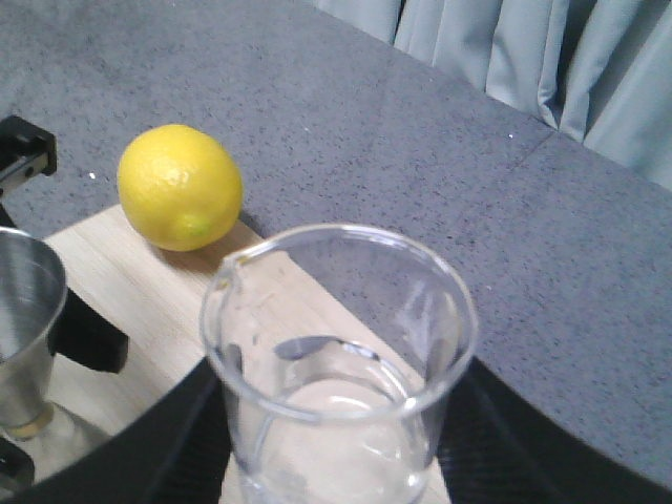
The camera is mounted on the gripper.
1. distance from camera to the point at column 586, row 35 in meters? Leave out the unit.
0.438
2. What's the depth to the point at column 496, row 80 in meters? Leave out the unit.
0.530
3. Is the point at column 528, row 240 in front of the point at column 478, row 102, as seen from the camera?
yes
4. Looking at this photo, is the point at column 107, row 63 or the point at column 642, row 384 farther from where the picture was taken?
point at column 107, row 63
5. Compute the depth of the point at column 486, row 229 in camera coordinates. Answer in meters. Leave out the unit.
0.390
